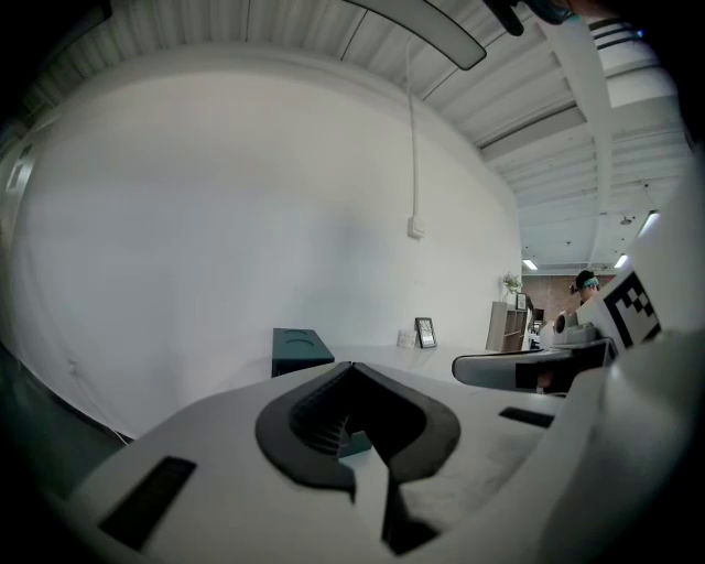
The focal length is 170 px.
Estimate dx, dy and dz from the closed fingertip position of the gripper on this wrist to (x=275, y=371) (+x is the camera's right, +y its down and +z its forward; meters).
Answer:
(-0.176, 0.144, 0.215)

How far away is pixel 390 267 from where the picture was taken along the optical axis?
0.73 metres

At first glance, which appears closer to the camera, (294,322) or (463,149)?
(294,322)

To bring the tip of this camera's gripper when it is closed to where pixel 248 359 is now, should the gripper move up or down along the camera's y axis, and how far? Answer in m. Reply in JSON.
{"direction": "down", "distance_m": 0.218}

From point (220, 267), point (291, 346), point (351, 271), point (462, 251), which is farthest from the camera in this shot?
point (462, 251)

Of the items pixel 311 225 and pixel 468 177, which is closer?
pixel 311 225

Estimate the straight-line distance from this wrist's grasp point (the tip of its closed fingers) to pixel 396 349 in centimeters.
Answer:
65.2

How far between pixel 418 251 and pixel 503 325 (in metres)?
1.07

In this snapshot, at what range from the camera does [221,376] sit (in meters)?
0.46

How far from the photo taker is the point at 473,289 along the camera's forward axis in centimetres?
102.2

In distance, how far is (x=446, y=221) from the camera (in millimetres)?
900

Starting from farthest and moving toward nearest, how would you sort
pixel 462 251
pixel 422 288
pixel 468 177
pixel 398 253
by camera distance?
pixel 468 177
pixel 462 251
pixel 422 288
pixel 398 253

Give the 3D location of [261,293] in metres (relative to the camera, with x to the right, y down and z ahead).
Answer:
(-0.306, 0.037, 0.524)

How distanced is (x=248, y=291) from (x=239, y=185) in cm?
38.1

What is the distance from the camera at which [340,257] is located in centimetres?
63.8

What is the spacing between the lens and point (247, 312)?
50.4 centimetres

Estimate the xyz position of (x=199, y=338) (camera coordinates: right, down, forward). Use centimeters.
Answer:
(-51.6, 19.1, 43.3)

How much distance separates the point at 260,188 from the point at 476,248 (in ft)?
4.45

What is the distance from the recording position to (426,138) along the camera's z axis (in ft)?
2.84

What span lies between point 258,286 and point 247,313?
0.10 meters

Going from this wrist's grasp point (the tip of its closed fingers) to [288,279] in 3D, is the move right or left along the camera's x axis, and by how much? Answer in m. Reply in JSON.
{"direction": "left", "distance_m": 0.231}

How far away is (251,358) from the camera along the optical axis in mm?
505

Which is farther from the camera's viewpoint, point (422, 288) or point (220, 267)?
point (422, 288)

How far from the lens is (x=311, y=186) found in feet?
1.92

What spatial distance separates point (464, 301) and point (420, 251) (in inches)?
20.22

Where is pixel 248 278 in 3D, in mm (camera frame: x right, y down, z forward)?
(-346, -15, 505)

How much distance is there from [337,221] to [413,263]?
0.42 m
